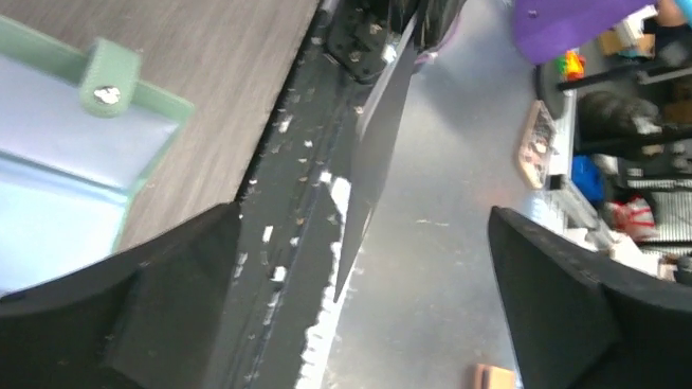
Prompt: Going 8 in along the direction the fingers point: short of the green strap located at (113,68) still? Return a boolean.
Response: False

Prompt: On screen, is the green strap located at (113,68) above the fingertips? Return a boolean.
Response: True

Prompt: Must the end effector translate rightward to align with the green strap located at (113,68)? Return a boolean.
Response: False

